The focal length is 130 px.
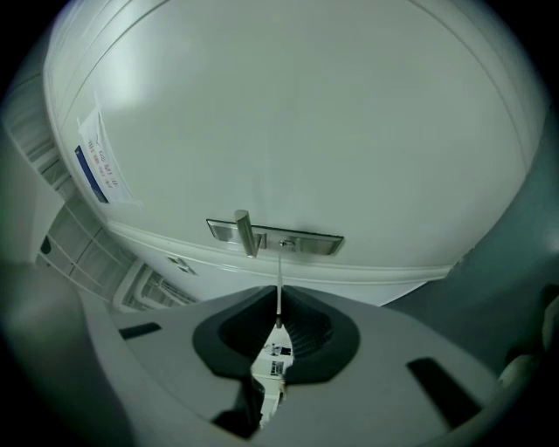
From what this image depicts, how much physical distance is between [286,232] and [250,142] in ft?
0.632

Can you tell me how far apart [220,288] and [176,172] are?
0.834m

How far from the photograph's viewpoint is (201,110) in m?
0.141

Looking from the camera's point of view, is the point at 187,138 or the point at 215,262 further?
the point at 215,262

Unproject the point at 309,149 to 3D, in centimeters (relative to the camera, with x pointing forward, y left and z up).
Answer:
(17.2, -4.3, 10.3)

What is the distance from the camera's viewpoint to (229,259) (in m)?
0.425

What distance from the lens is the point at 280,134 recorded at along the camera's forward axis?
16.2cm

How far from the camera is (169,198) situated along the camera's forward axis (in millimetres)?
270

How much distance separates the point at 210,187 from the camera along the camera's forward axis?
0.778ft

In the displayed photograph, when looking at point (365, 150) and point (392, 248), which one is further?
point (392, 248)

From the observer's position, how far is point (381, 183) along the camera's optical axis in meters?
0.187

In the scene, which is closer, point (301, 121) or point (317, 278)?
point (301, 121)

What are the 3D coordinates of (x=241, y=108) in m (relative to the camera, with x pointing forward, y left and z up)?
(0.141, 0.051, 0.151)

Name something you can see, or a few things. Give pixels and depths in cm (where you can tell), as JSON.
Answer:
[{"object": "small tag", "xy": [274, 367]}, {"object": "lock plate", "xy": [278, 239], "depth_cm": 30.7}, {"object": "key", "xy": [279, 278]}]

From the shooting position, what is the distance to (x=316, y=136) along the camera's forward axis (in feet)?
0.519

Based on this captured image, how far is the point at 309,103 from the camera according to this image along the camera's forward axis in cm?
13.0

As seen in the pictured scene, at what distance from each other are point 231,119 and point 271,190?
129mm

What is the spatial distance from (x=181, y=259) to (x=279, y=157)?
671 millimetres
